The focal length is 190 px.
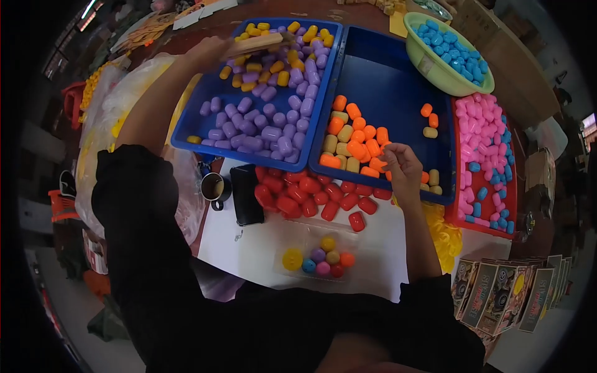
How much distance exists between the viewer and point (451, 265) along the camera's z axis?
0.41m

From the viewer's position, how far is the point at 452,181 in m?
0.39

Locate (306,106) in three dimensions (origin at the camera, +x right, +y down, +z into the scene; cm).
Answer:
(-1.1, -19.1, 43.3)

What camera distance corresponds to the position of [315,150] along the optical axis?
0.40 metres

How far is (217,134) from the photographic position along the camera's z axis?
45.4 cm

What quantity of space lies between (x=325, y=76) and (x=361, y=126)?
16.4cm

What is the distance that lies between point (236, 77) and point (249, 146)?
0.866 feet

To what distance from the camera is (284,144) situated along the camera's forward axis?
0.41 meters

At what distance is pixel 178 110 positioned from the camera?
0.40 metres

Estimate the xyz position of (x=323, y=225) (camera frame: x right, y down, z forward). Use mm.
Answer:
(28, 91, 439)

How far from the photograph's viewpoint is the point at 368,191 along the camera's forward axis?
17.37 inches

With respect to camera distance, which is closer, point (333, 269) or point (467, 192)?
point (333, 269)

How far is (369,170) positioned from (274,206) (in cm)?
23.5

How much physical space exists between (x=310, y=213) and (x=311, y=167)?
0.353 ft

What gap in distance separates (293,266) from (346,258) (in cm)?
11.2

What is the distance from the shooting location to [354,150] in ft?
1.37

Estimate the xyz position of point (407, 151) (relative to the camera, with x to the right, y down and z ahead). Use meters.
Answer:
(0.165, -0.060, 0.294)

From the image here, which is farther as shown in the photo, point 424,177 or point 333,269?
point 424,177

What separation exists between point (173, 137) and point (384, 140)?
56.3 centimetres

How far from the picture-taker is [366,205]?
1.414ft
